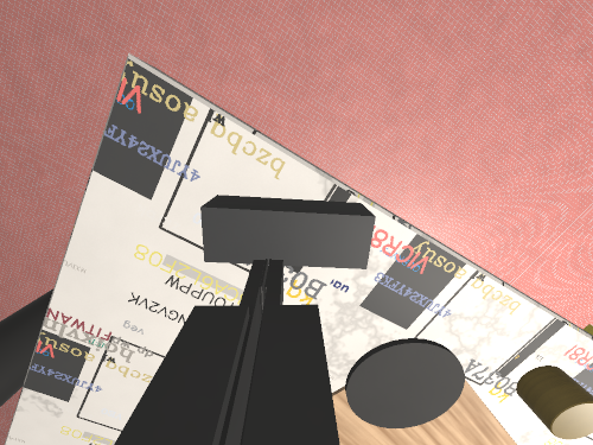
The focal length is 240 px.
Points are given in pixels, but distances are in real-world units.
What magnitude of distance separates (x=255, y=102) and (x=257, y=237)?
2.497 feet

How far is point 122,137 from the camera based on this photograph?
12.1cm

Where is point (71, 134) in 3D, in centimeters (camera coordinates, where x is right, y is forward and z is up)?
(-73.2, 78.1, 28.5)

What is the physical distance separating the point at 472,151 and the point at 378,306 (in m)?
0.909

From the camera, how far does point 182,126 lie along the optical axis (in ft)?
0.393

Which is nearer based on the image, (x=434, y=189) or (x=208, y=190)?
(x=208, y=190)

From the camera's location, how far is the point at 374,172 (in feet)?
2.741

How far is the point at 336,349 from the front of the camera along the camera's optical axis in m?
0.168

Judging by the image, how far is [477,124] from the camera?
31.06 inches

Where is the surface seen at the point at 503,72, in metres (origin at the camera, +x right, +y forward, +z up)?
(0.643, 0.742, 0.465)

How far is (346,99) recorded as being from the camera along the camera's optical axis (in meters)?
0.759

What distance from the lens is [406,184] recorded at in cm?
85.1

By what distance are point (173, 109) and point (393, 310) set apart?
0.173 metres

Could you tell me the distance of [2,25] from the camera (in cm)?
68.4

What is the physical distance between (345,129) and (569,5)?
0.714 metres

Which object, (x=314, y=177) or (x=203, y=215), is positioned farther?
(x=314, y=177)

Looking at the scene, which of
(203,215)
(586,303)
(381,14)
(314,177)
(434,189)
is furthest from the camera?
(586,303)
